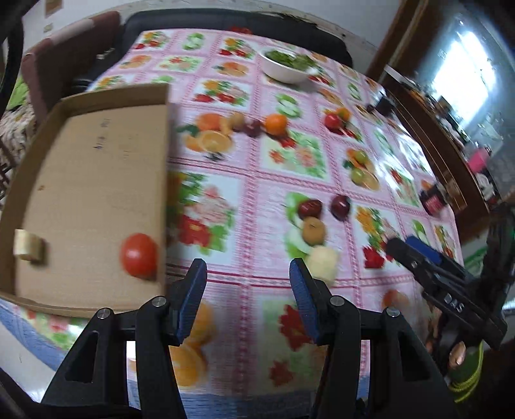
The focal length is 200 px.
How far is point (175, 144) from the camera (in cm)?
22.5
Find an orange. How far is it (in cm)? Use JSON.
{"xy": [276, 124], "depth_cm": 24.9}
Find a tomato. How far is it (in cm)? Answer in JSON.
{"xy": [139, 255], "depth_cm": 12.5}
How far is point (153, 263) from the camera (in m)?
0.129
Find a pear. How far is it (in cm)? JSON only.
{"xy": [314, 228], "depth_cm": 18.3}
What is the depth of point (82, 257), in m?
0.130
